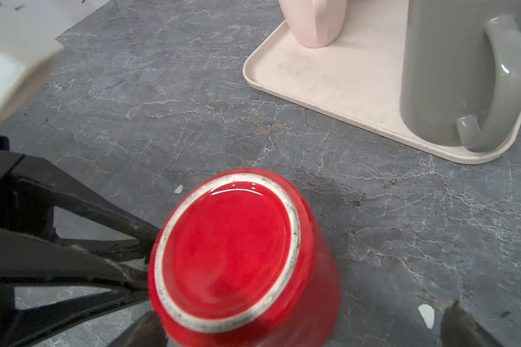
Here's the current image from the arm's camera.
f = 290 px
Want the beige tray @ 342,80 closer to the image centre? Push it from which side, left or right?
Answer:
Right
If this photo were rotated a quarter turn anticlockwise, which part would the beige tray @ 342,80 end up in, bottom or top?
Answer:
Top
